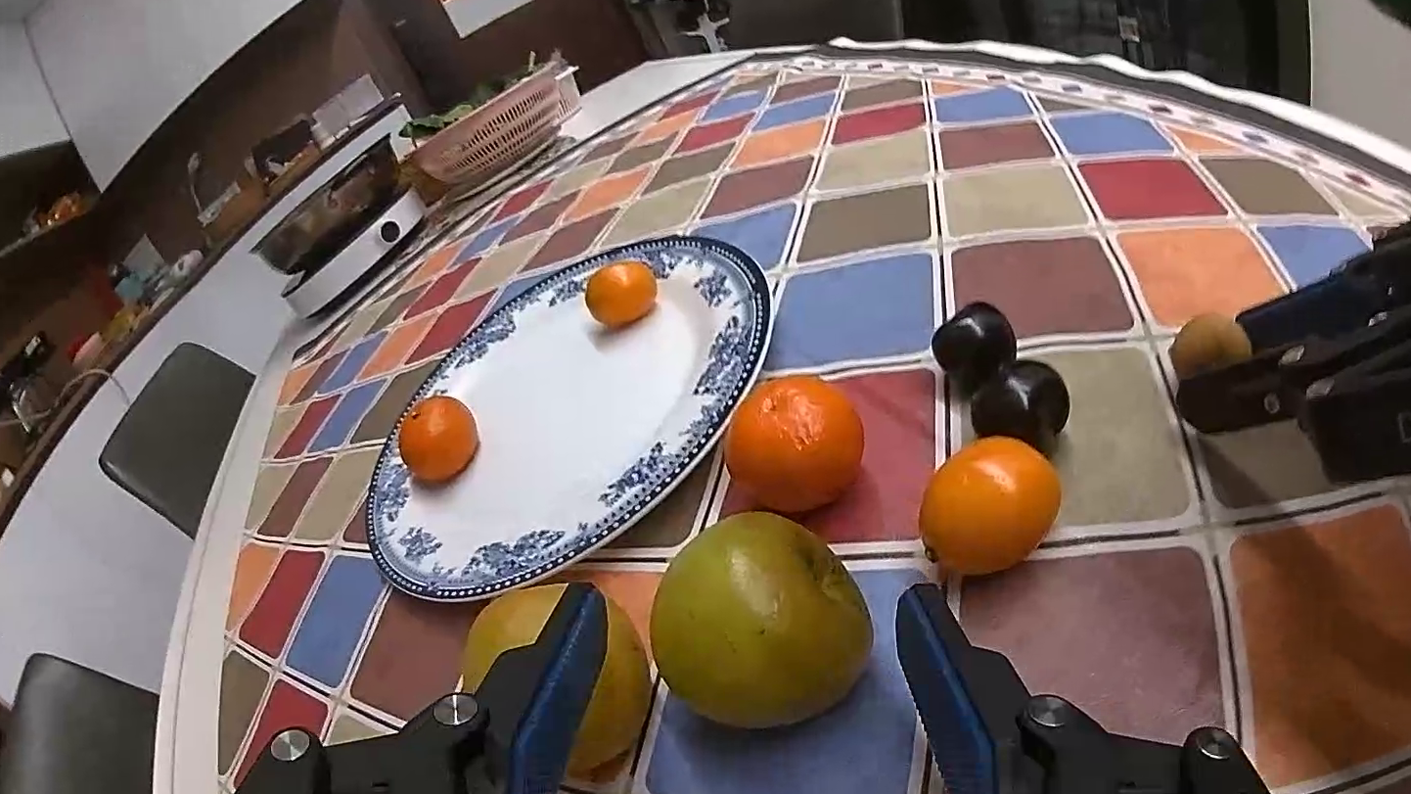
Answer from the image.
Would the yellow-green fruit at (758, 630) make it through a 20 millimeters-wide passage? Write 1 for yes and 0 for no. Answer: 0
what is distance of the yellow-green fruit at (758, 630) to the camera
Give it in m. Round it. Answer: 0.11 meters
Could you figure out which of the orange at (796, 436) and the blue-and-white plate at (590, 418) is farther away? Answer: The blue-and-white plate
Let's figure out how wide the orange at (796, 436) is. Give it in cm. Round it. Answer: 4 centimeters
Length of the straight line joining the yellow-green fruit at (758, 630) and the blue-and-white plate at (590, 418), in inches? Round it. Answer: 6 inches
